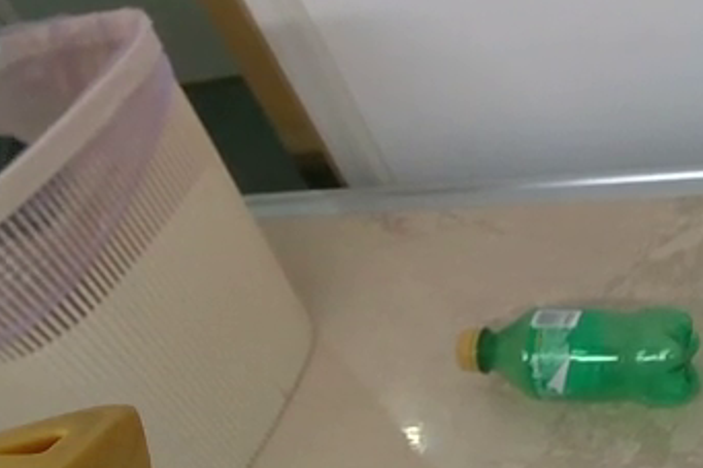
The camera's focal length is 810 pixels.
The bin at (91, 281): nearer than 30 cm to the end effector's fingertips? -> no
